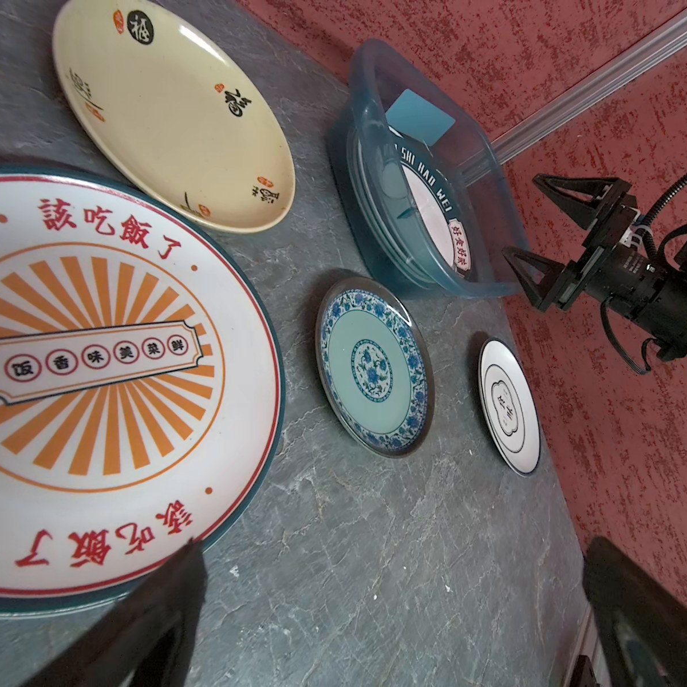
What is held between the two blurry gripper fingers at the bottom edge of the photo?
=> Nothing is held between those two gripper fingers.
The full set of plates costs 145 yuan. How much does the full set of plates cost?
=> The full set of plates costs 145 yuan.
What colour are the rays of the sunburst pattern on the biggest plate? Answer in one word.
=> Orange
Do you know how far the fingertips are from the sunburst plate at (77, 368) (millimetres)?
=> 171
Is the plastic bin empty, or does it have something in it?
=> The plastic bin has plates in it.
